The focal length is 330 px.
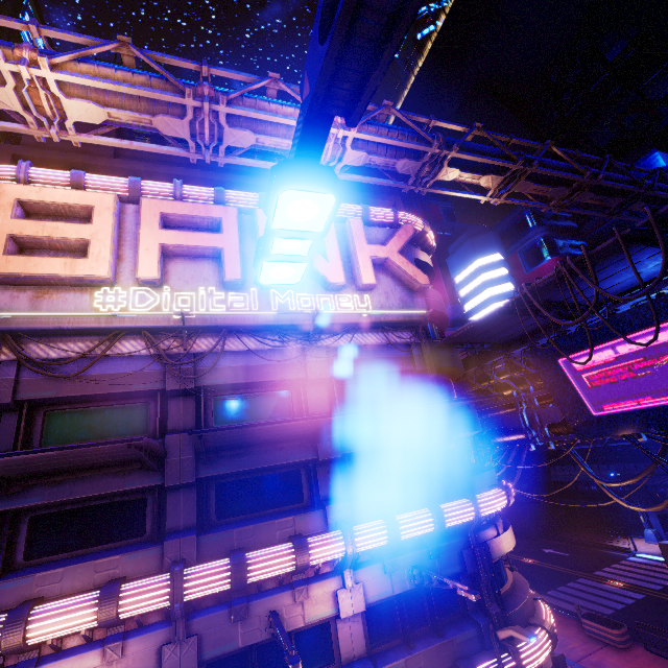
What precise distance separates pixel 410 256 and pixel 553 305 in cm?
630

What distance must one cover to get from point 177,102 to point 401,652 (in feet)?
64.8

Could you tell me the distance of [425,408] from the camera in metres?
10.6

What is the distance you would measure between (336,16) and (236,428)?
25.7 ft

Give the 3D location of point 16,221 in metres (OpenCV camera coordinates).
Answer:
(-9.78, -3.45, 10.28)

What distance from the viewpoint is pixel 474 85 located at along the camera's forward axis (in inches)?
2421

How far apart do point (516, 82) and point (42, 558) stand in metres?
86.1

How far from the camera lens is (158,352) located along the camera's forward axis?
1153 centimetres

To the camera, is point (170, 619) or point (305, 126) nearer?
point (305, 126)

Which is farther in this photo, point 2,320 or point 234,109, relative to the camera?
point 234,109

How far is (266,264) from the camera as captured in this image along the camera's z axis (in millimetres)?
1655

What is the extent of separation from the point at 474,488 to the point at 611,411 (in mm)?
6172

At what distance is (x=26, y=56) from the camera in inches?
391

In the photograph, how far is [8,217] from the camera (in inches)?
404

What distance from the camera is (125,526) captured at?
10.3 m

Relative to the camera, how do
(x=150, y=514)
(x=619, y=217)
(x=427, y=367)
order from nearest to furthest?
(x=150, y=514) → (x=427, y=367) → (x=619, y=217)

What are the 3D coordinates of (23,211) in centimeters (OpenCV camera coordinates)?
(-1012, -400, 1088)

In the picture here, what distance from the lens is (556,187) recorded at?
1880cm

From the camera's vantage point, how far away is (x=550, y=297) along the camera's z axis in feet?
38.9

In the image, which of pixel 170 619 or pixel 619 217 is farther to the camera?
pixel 619 217

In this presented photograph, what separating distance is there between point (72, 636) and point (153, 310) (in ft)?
29.6

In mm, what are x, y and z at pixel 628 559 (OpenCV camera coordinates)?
(24788, 18997, 28078)

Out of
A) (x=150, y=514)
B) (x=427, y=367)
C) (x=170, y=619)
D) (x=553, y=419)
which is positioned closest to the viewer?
(x=170, y=619)
